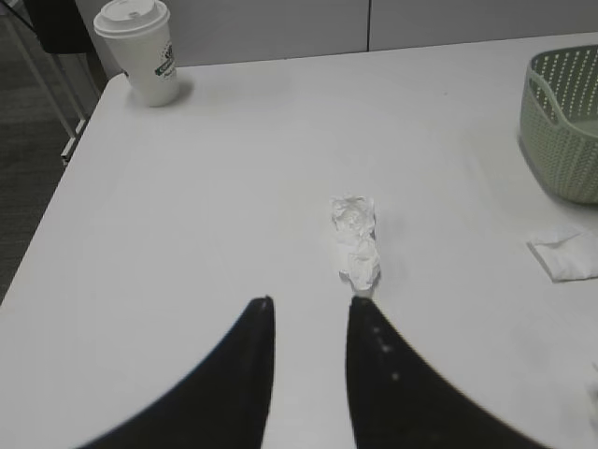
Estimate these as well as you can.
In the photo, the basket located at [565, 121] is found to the right of the gripper.
